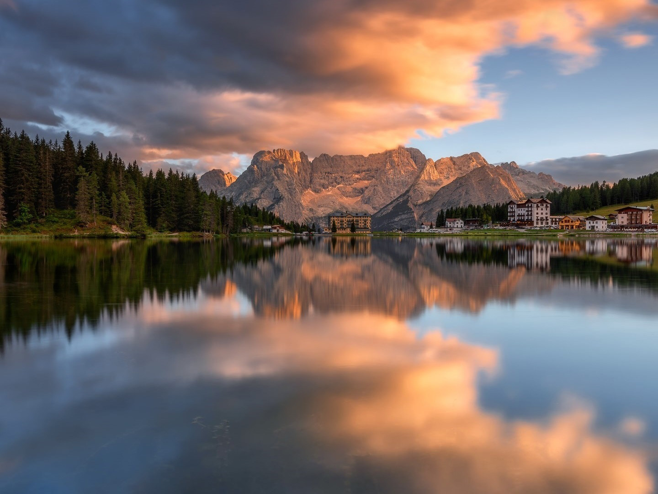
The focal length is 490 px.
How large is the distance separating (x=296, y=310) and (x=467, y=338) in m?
9.25

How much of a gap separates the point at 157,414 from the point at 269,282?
25.1 m

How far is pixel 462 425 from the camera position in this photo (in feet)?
31.3

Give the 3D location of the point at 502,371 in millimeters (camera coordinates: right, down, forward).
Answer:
(4768, 3417, 13160)

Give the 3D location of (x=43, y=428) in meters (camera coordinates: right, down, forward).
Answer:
(-5.47, 3.50, 9.65)

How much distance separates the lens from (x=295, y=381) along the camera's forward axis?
40.7 ft

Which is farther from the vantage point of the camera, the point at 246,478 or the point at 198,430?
the point at 198,430

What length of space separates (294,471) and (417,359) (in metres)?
7.37

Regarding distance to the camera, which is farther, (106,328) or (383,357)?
(106,328)

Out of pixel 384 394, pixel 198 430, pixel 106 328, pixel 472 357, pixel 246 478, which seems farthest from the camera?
pixel 106 328

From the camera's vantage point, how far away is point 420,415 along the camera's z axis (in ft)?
33.1

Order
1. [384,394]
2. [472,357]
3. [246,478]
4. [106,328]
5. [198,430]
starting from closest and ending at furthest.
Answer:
[246,478]
[198,430]
[384,394]
[472,357]
[106,328]

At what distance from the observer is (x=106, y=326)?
18.9 m

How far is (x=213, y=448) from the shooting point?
8646mm

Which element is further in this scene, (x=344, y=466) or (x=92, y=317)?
(x=92, y=317)

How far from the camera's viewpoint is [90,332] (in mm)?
17876

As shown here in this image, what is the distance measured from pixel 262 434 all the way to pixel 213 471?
145 cm

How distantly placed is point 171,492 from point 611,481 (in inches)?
266

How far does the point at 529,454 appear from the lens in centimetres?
830

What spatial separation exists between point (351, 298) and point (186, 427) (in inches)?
751

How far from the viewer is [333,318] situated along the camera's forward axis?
21464 mm

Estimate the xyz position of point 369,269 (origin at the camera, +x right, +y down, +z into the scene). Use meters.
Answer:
(4.11, 2.28, 48.42)

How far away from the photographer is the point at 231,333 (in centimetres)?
1820
